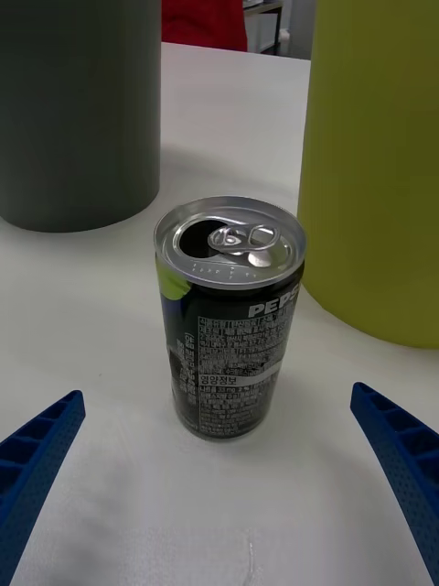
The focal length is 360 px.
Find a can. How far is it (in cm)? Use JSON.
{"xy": [229, 287], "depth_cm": 10.7}
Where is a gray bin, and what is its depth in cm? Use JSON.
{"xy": [80, 106], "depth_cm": 24.2}
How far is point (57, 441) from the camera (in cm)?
11.5
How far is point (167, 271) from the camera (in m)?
0.11
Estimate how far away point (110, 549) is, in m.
0.14
